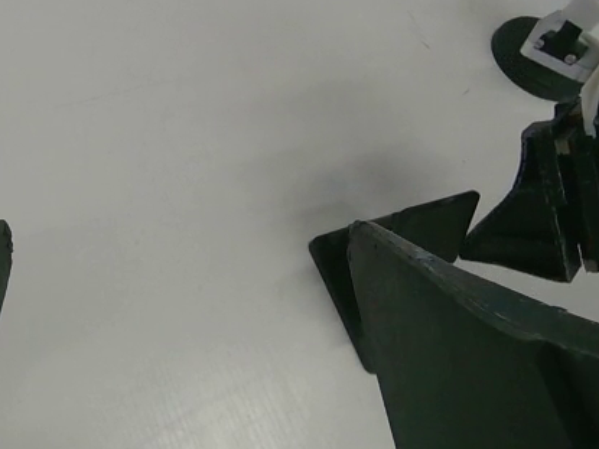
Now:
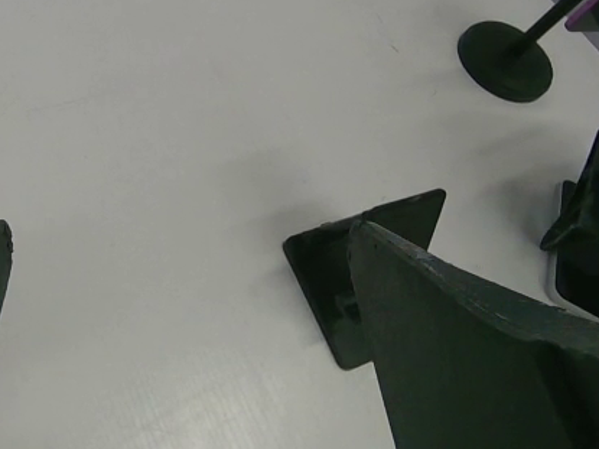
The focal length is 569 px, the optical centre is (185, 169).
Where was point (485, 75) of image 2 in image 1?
[520, 72]
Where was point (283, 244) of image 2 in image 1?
[309, 244]
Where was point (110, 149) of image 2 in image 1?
[135, 146]
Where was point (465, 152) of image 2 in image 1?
[498, 152]
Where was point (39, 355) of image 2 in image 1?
[62, 352]
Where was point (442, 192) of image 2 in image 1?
[475, 194]
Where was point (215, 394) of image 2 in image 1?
[239, 395]
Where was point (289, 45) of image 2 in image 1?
[317, 41]
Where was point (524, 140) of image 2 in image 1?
hidden
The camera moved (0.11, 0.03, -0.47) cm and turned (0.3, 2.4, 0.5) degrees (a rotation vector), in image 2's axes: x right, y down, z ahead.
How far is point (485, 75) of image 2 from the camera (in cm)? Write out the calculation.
Same point in image 1: (520, 72)
Lens distortion: small
With the camera's turn undone = (520, 72) rotated by (-0.3, -2.4, -0.5) degrees = (488, 75)
Shift in x = 488 − 485 = 3 px, too small to triangulate
Depth by eye ≈ 62.7 cm
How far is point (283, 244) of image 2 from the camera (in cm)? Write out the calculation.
Same point in image 1: (309, 244)
Lens distortion: small
With the camera's turn undone = (309, 244) rotated by (-0.3, -2.4, -0.5) degrees = (285, 245)
Shift in x = 285 − 283 = 2 px, too small to triangulate
Depth by eye ≈ 47.6 cm
